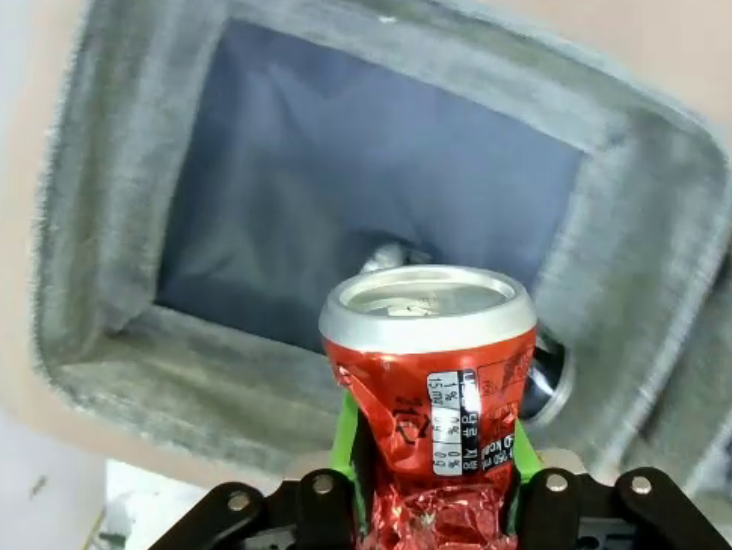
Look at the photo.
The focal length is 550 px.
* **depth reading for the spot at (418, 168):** 28.0 cm
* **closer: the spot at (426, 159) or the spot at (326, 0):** the spot at (326, 0)
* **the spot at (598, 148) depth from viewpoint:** 27.2 cm
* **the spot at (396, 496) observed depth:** 12.2 cm
